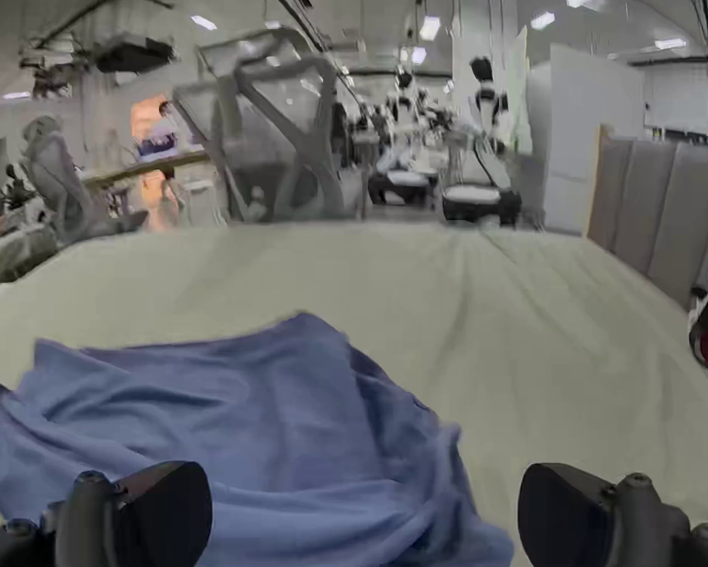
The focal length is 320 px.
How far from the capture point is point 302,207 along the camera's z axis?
3.339 feet

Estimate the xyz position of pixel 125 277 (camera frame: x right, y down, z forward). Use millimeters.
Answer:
(-536, -26, 624)

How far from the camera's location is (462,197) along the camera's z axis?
2.596 m

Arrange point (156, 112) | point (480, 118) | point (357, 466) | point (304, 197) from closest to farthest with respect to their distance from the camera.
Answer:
point (357, 466)
point (304, 197)
point (480, 118)
point (156, 112)

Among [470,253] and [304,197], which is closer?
[470,253]

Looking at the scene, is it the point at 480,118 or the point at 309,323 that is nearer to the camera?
the point at 309,323

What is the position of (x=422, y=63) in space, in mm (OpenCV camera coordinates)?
(1450, -4941, 5940)

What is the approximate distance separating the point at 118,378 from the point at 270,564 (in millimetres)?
288

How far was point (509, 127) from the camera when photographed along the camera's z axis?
2604 mm

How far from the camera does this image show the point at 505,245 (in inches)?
29.11

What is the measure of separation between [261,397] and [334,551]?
17.6cm

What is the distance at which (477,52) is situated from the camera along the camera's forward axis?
4306 millimetres

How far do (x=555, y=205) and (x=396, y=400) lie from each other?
9.817ft

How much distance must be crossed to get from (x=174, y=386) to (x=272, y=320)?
17.4cm

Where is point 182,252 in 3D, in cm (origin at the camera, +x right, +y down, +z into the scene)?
(-44.8, -8.9, 75.8)

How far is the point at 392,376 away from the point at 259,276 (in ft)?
1.172

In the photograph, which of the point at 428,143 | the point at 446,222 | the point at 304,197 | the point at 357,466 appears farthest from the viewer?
the point at 428,143

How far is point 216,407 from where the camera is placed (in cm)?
28.2

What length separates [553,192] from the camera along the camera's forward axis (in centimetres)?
245.4

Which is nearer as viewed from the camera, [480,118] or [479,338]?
[479,338]

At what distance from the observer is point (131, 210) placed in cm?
155.4

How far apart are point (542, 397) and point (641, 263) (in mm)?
621

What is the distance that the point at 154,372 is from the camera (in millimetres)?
319
